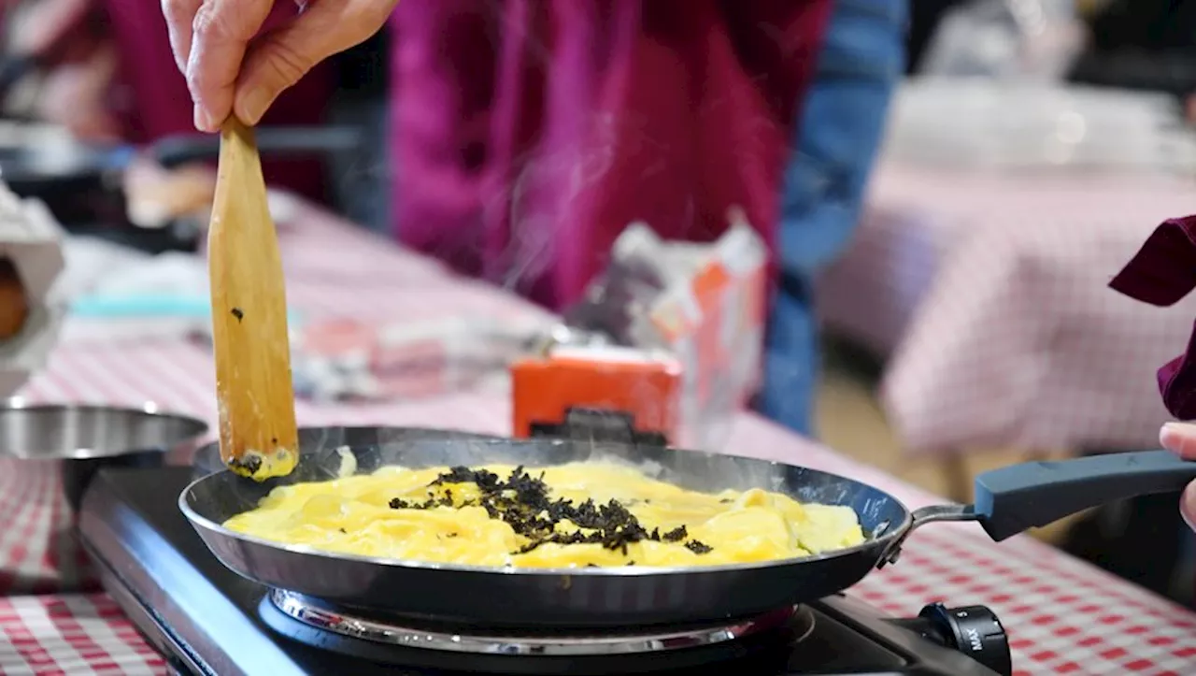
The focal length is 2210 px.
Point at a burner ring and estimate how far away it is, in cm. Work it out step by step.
Position in the image: (533, 641)
Edges: (270, 598), (802, 637)
Span in the image = sqrt((802 - 270)^2 + (637 - 598)^2) = 533 px
Real span ≈ 18.7 cm
Distance from the camera = focal length * real span / span in the image = 2210 * 18.7 / 533 = 77.5 cm
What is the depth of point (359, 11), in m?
0.935
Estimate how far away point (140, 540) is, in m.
0.914
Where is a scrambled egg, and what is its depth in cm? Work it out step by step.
Position in the image: (545, 521)
Edges: (229, 521), (860, 530)
Span in the image = sqrt((860 - 229)^2 + (530 - 521)^2) = 631 px
Real span ≈ 24.0 cm
Distance from the camera = focal length * real span / span in the image = 2210 * 24.0 / 631 = 84.1 cm
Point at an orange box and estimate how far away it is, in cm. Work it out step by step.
Position in the image: (598, 388)
Edges: (511, 385), (680, 389)
Span in the image = sqrt((680 - 511)^2 + (389 - 385)^2) = 169 px
Real span ≈ 8.6 cm
Distance from the camera = focal length * real span / span in the image = 2210 * 8.6 / 169 = 112.5 cm
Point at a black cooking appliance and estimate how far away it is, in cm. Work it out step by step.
Position in the image: (410, 642)
Edges: (102, 578), (1006, 671)
Span in the image = sqrt((1006 - 102)^2 + (671 - 578)^2) = 909 px
Real span ≈ 33.0 cm
Distance from the camera = focal length * real span / span in the image = 2210 * 33.0 / 909 = 80.2 cm
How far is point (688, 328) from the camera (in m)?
1.227
